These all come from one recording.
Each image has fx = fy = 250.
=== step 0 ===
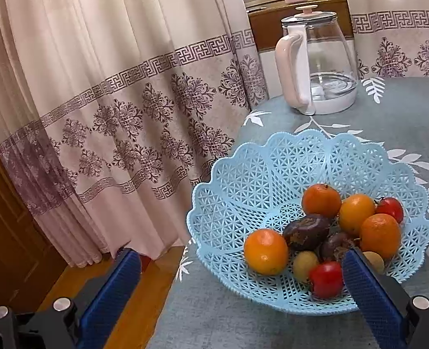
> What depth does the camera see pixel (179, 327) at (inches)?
Pixel (179, 327) sits about 7.5 inches away.
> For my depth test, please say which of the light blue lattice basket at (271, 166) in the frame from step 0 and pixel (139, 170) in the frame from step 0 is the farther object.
The farther one is pixel (139, 170) in the frame from step 0.
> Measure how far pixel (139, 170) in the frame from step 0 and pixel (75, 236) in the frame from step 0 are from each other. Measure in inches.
Somewhere around 25.9 inches.
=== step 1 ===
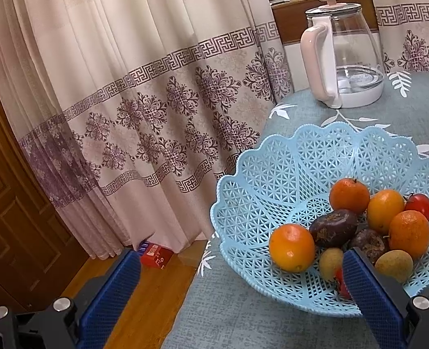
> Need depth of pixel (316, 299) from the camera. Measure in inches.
I'd estimate 5.8 inches.
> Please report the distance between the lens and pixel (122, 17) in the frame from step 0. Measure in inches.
Its depth is about 23.7 inches.
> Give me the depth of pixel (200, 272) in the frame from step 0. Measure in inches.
I'd say 9.3 inches.
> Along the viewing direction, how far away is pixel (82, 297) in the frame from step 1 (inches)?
2.8 inches, roughly.
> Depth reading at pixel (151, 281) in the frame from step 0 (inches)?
46.3 inches or so.
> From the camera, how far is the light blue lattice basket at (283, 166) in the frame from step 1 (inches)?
It's roughly 10.6 inches from the lens.
